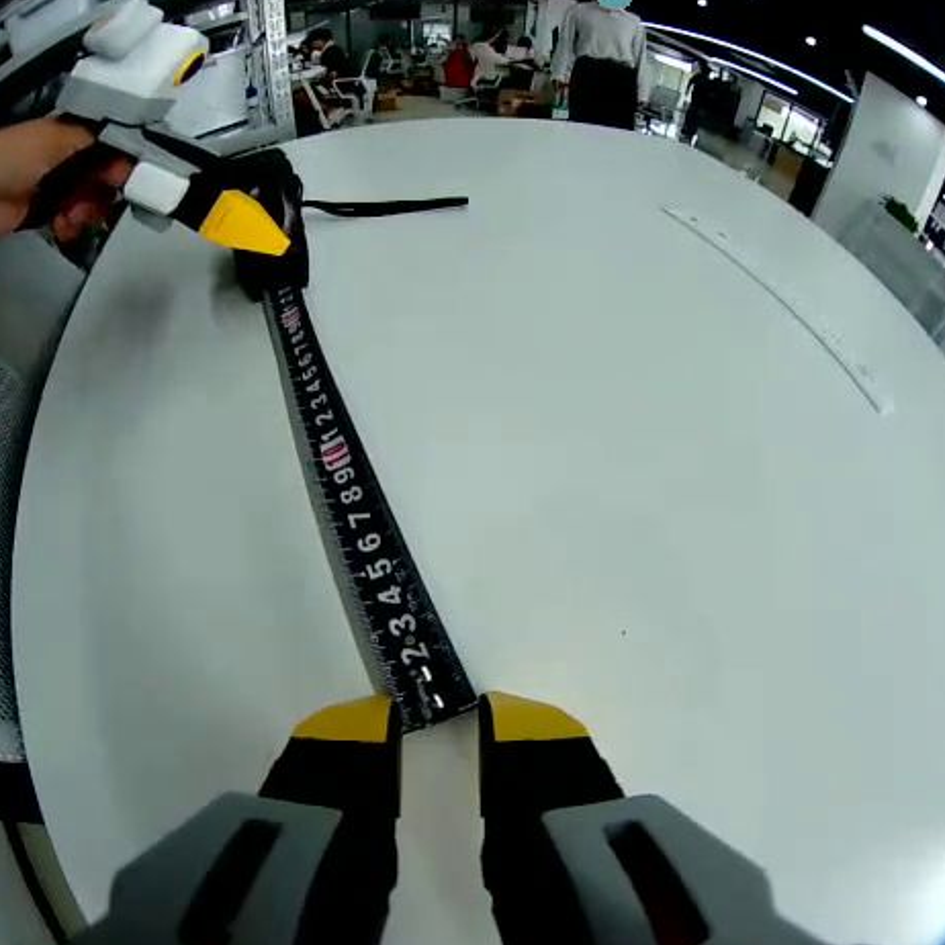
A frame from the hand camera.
The span of the tape measure located at (410, 657) from edge to edge is 1.0 inches.
